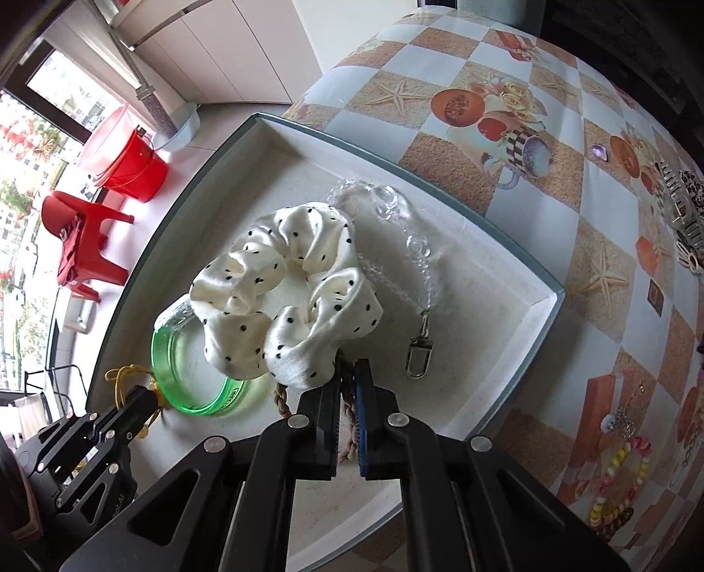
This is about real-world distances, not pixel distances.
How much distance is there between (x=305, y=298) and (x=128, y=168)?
1.320m

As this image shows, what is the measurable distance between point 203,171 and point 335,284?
12.9cm

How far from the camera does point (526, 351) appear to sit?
97 mm

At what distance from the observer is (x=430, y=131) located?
0.155m

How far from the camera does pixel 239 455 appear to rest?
0.065m

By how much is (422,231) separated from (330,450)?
4.49 inches

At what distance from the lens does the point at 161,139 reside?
1010 millimetres

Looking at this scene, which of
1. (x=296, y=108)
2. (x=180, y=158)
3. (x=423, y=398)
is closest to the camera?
(x=423, y=398)

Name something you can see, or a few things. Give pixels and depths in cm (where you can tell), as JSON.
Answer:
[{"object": "white polka-dot scrunchie", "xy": [286, 290], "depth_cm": 13.8}, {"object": "chequered tablecloth", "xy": [528, 185], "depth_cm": 13.6}, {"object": "braided tan bracelet", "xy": [346, 396]}, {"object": "metal clip", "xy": [419, 345], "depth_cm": 12.8}]

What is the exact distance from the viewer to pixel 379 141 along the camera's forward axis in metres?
0.161

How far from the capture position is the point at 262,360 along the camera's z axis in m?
0.104

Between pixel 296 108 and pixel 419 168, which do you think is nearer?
pixel 419 168

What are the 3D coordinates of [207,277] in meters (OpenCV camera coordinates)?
(-0.060, -0.010, 0.107)

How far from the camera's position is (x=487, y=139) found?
0.477 feet

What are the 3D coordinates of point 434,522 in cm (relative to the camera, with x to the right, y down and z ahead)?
(1.9, 4.6, 4.0)

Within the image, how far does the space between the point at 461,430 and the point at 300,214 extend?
0.129 meters

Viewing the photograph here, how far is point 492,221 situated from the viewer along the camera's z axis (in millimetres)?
137

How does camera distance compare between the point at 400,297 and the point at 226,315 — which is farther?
the point at 400,297
